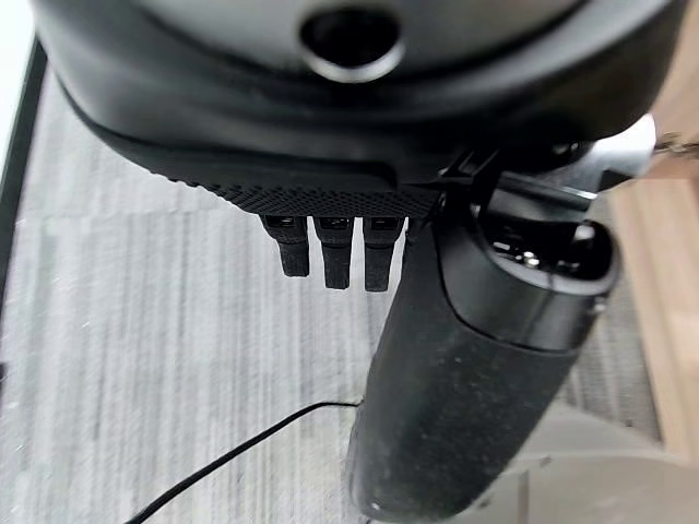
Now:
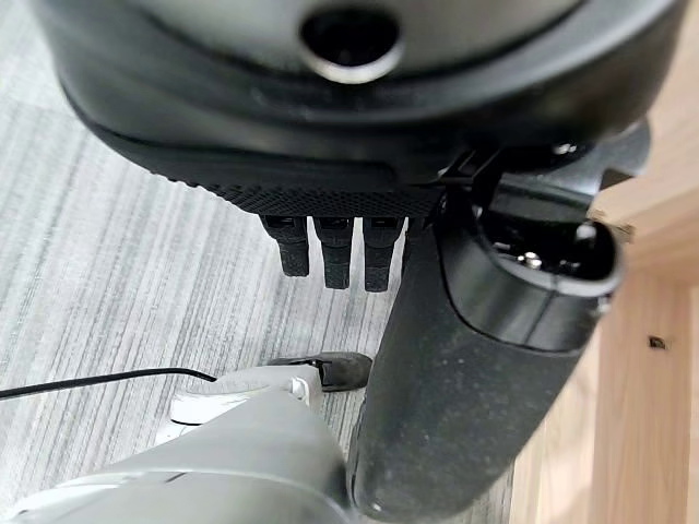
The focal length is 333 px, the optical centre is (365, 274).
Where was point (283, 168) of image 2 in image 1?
on the gripper
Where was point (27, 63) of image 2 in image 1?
[126, 178]
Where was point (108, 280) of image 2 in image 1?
[232, 335]
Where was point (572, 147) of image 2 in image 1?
on the gripper
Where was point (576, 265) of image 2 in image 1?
on the gripper
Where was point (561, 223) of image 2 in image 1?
on the gripper
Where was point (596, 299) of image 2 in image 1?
on the gripper
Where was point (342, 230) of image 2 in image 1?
on the gripper
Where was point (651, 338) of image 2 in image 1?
out of view
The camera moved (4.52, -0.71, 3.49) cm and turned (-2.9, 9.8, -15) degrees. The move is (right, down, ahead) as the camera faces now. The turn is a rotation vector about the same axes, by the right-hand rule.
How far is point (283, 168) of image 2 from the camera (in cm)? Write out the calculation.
In image 1: it moves with the camera, so can't triangulate
Depth by eye ≈ 6.3 cm
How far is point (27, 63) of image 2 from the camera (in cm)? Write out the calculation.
In image 1: (126, 178)
Lens distortion: too large to triangulate
Depth by eye ≈ 55.4 cm
